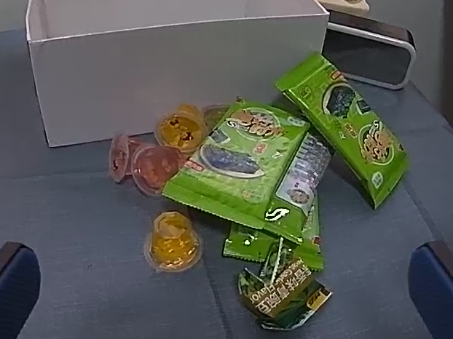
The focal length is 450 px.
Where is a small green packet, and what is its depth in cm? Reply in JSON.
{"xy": [314, 86], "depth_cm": 41.4}
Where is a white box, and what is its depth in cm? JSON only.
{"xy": [128, 37], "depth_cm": 37.1}
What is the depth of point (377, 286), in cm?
32.8
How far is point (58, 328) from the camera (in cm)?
27.6
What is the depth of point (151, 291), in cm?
31.2
